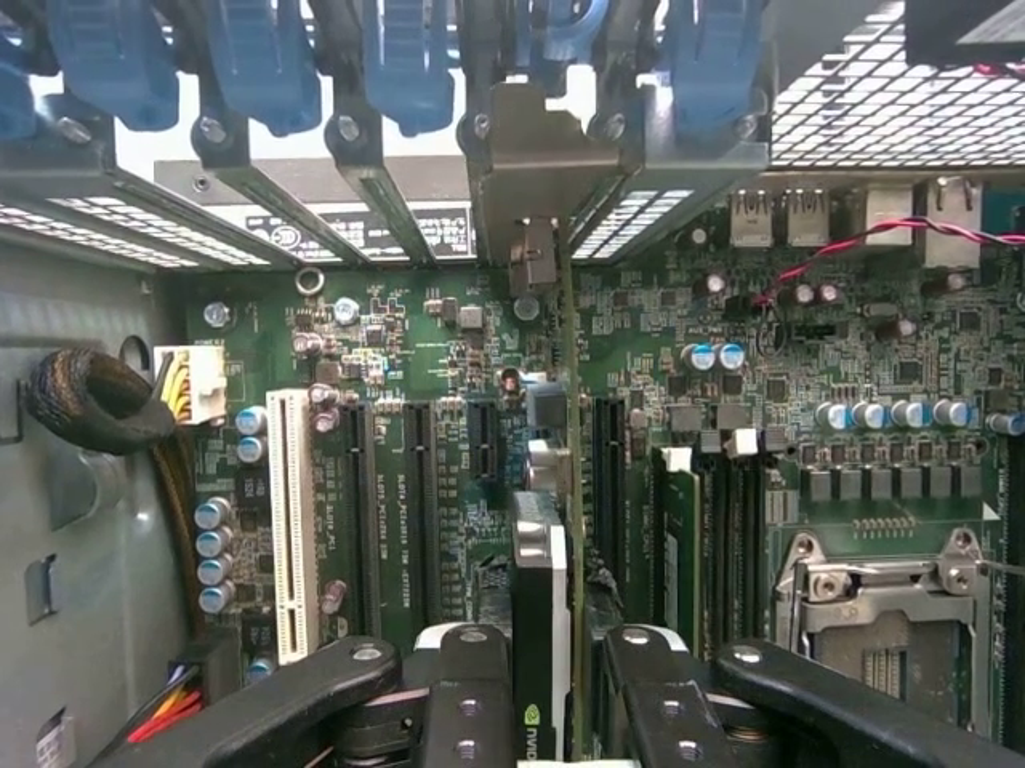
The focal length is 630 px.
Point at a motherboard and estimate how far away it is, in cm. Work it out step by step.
Location: (795, 472)
Endpoints: (224, 424), (1011, 487)
Apparent size = √((1011 - 224)² + (487 - 424)²) = 790 px
Real size ≈ 26.7 cm
Depth = focal length · real size / apparent size = 630 · 26.7 / 790 = 21.3 cm
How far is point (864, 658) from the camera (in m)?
0.21
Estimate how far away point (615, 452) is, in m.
0.20
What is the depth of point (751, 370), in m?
0.21
